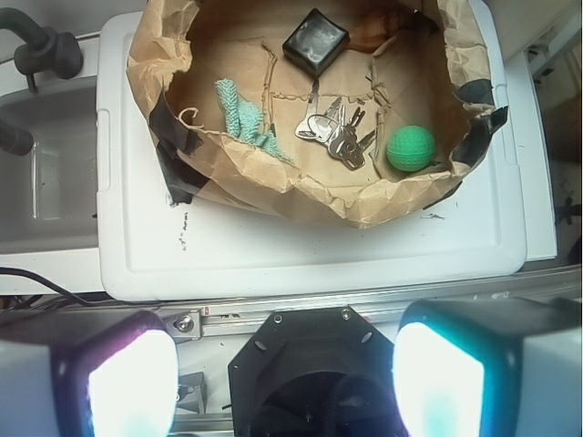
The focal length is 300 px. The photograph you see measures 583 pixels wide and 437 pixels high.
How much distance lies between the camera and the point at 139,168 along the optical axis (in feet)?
0.946

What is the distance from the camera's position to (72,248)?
29.0 centimetres

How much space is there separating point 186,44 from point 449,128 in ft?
0.786

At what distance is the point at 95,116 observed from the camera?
0.296 meters

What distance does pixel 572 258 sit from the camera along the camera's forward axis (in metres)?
0.280

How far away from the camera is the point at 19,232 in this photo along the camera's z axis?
11.52 inches

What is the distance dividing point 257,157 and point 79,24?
0.301m

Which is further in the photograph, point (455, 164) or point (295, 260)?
point (295, 260)

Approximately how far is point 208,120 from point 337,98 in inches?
5.05

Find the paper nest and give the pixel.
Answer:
[301,196]

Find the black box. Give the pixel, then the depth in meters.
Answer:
(316, 41), 0.272 meters

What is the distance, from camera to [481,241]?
0.281 meters

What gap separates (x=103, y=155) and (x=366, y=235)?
10.54 inches

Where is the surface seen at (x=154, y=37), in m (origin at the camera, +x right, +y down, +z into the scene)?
(-0.079, -0.120, 0.186)

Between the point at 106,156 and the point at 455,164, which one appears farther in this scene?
the point at 106,156

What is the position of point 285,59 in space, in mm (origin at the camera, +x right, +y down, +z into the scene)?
(8, -162, 293)

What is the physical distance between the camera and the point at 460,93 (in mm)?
189

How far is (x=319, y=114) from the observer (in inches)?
11.44
